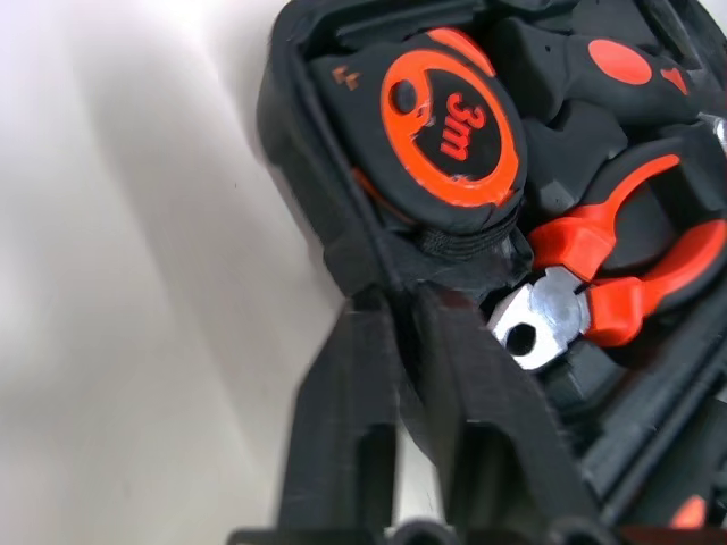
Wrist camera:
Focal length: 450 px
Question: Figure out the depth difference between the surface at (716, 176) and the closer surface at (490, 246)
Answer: Approx. 34 millimeters

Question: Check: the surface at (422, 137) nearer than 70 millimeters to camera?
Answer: No

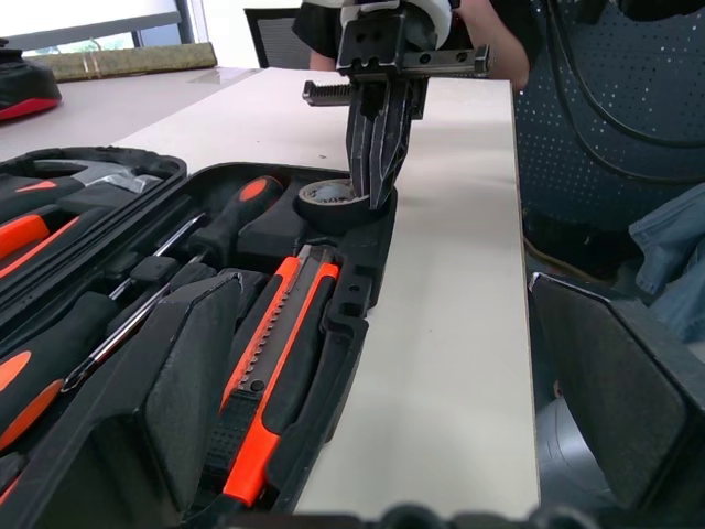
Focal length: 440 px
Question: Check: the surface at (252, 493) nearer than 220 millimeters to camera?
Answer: Yes

